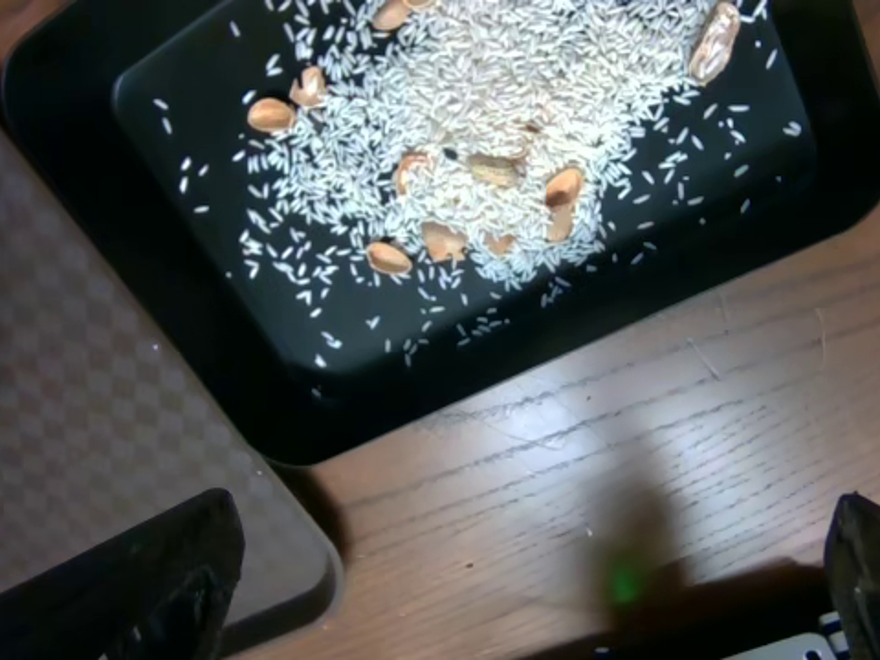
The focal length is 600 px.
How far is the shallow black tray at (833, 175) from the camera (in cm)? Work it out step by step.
True size ≈ 27.4 cm
Edge pixels: (87, 232), (840, 232)
Size in the image = 840 - 87 = 753 px
Depth = focal length · true size / size in the image = 600 · 27.4 / 753 = 21.8 cm
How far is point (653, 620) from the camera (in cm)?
32.3
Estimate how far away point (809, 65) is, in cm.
20.9
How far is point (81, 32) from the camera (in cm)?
20.8
